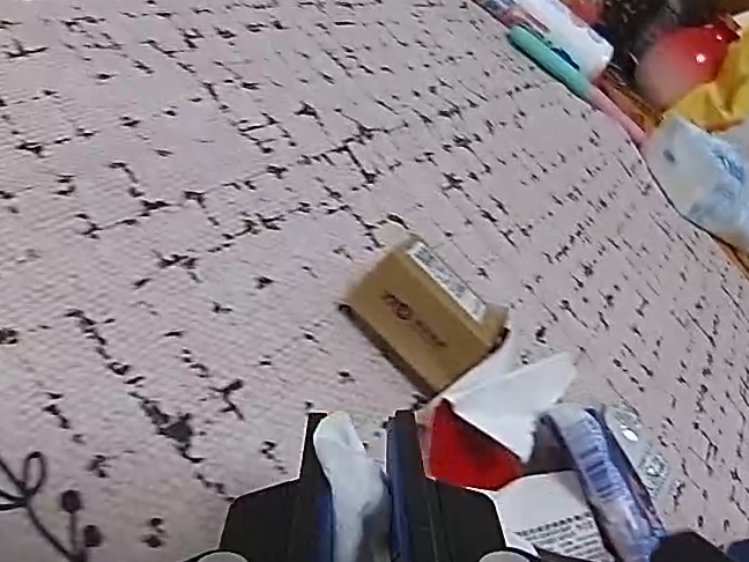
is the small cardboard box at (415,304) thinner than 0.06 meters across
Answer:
Yes
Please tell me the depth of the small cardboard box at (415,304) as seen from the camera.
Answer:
The camera is 23.4 centimeters from the small cardboard box at (415,304).
